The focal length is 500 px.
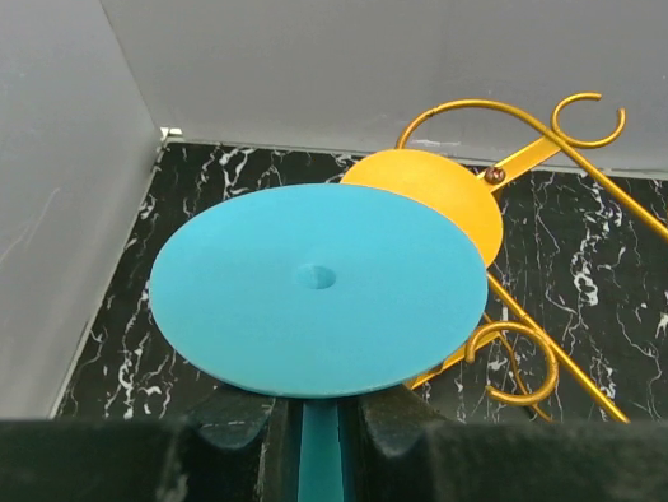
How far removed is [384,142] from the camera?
2.319 feet

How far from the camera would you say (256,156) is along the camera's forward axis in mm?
706

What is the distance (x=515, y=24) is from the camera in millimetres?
559

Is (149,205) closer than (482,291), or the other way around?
(482,291)

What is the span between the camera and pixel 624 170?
672 millimetres

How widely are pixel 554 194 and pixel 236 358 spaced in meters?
0.647

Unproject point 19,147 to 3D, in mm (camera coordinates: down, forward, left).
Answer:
(-101, 478, 305)

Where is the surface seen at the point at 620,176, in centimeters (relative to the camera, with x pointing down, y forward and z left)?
(-9.9, 66.7, -38.1)

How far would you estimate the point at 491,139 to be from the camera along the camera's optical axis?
0.685 metres

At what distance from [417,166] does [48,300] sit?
0.477 m

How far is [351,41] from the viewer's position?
598mm

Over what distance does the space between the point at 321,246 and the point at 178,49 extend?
23.78 inches

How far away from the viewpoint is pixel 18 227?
1.590 ft

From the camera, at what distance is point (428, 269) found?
4.31 inches

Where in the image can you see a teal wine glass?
(317,293)

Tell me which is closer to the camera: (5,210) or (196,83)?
(5,210)

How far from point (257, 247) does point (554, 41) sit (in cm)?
57.4

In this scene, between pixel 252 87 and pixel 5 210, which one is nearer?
pixel 5 210
